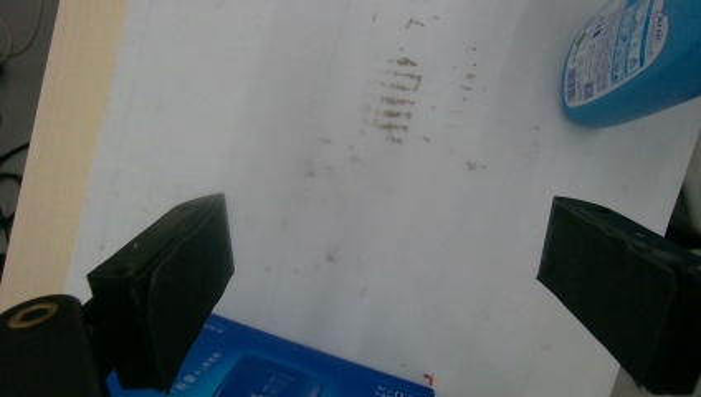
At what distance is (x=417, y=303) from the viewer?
310 mm

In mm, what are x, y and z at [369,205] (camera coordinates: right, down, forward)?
(16, 6, 312)

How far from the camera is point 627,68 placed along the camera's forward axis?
0.210 m

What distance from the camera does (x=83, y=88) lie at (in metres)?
0.354

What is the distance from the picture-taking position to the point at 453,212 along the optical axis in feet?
0.997

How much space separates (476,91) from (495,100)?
16mm

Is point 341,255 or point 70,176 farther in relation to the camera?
point 70,176

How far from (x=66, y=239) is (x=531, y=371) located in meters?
0.457

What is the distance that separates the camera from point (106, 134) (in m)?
0.338

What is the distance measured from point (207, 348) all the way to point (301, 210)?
131 mm

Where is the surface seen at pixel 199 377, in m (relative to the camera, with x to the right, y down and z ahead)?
(-0.101, 0.119, 0.237)

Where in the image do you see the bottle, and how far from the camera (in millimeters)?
[632,57], 205 millimeters

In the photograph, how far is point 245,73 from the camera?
321 mm

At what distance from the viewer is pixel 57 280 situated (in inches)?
14.24

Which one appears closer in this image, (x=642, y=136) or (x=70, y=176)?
(x=642, y=136)

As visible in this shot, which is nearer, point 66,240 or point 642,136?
point 642,136

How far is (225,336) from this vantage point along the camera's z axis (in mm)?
299

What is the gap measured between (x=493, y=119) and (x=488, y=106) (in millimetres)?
12
